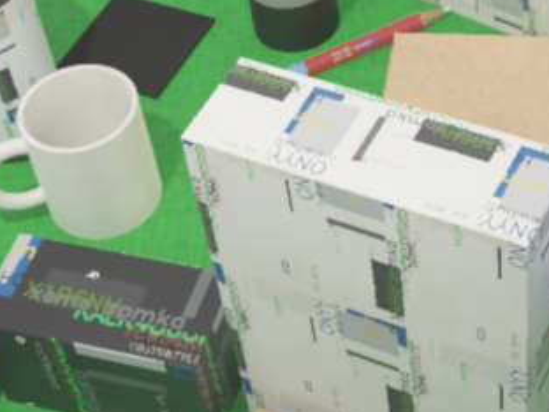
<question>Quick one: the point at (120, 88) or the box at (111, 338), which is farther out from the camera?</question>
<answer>point at (120, 88)</answer>
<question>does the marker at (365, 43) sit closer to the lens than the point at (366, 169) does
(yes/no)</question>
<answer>no</answer>
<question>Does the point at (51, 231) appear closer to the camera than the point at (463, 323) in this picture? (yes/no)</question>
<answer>no</answer>
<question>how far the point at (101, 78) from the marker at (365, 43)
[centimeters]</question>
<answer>18.7</answer>
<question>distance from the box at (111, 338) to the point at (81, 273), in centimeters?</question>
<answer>5.0</answer>
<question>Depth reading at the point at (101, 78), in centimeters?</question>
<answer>91.5</answer>
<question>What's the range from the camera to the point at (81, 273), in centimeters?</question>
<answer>80.6</answer>
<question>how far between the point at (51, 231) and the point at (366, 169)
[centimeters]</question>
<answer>35.5</answer>
